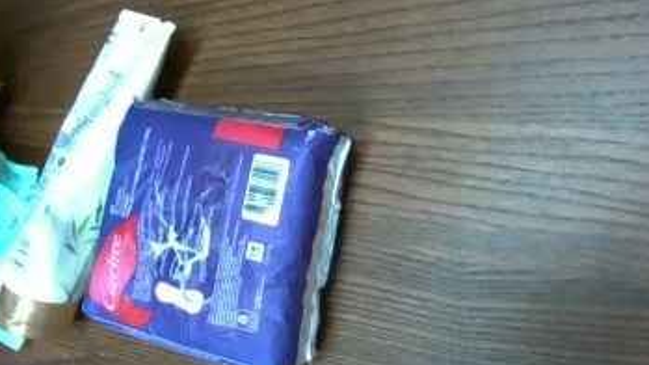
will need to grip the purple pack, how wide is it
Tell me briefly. For the purple pack, the width is 125 millimeters.
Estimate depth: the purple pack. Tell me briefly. The purple pack lies at roughly 299 millimeters from the camera.
